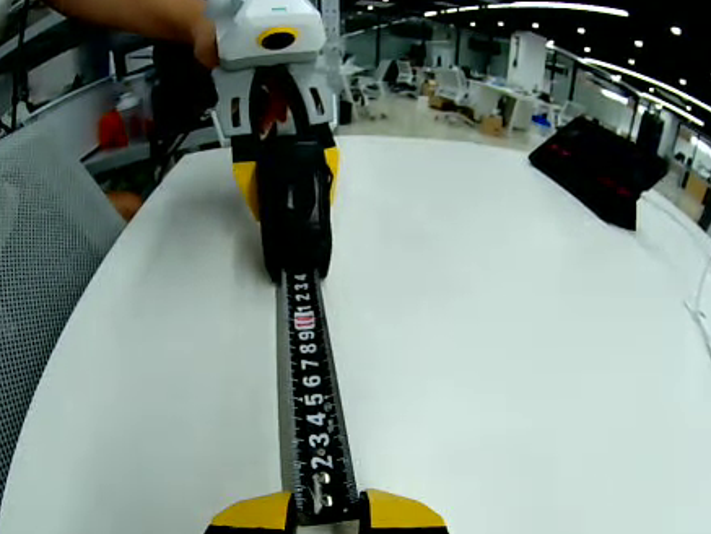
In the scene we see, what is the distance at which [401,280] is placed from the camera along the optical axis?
9.06 inches

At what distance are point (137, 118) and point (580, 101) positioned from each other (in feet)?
19.043

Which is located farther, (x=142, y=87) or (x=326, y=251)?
(x=142, y=87)

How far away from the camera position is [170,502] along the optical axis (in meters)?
0.100

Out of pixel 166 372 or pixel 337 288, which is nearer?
pixel 166 372

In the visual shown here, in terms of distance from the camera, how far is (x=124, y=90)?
0.874m

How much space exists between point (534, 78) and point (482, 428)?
5875 millimetres

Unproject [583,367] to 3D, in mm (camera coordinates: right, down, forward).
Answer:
(146, 56, 176)

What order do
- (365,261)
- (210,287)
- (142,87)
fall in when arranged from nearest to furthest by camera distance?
(210,287), (365,261), (142,87)

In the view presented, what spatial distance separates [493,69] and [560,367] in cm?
606.0

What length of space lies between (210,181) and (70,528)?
1.215 feet

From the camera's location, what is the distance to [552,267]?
264 mm

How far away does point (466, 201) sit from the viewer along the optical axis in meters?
0.355

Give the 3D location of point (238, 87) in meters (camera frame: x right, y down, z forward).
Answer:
(-0.088, -0.147, 0.237)

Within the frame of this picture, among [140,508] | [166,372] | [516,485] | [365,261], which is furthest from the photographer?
[365,261]

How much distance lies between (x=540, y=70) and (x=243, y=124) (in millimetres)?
5767

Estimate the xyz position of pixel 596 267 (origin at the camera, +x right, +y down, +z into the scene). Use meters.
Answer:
(0.234, -0.009, 0.277)

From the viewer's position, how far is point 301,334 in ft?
0.550

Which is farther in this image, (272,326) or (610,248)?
(610,248)

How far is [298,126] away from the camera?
254mm

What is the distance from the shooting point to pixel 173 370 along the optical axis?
157 millimetres

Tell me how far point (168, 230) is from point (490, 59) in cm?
606.1

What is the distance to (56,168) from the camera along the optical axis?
227 millimetres
